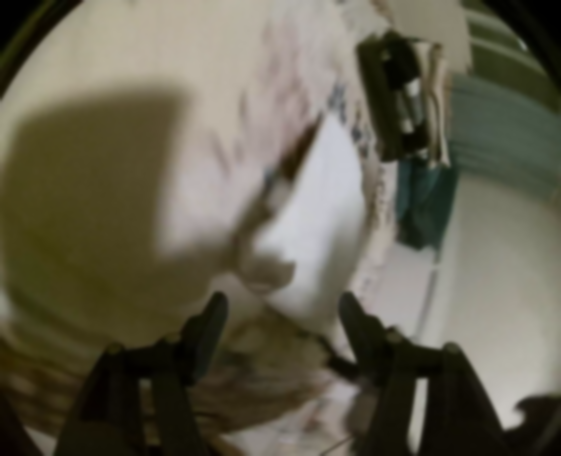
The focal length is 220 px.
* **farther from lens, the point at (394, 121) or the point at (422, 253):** point at (422, 253)
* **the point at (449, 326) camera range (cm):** 75.7
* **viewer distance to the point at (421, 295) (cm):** 89.0
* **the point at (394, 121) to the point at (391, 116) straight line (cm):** 1.3
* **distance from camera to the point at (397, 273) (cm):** 98.0
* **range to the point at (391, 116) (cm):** 35.1
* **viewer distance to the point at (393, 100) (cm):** 32.2
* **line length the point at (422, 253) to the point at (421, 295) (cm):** 23.0
